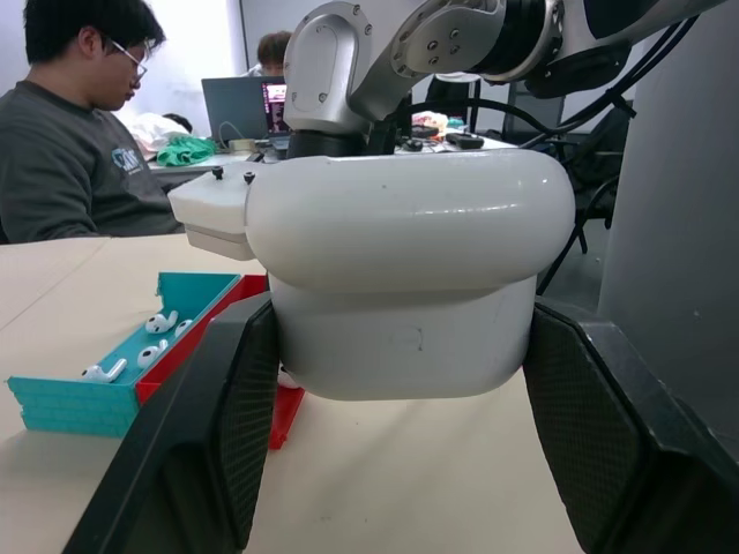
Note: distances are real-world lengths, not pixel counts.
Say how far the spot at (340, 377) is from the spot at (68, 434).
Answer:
26.1 cm
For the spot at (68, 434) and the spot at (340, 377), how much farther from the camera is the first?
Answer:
18.1 cm
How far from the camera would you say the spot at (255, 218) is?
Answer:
7.6 cm
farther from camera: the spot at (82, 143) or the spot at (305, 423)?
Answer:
the spot at (82, 143)
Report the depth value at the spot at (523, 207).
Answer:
7.1 cm
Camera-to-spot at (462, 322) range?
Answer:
8.1 cm
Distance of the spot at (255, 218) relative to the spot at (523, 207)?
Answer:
4.3 cm
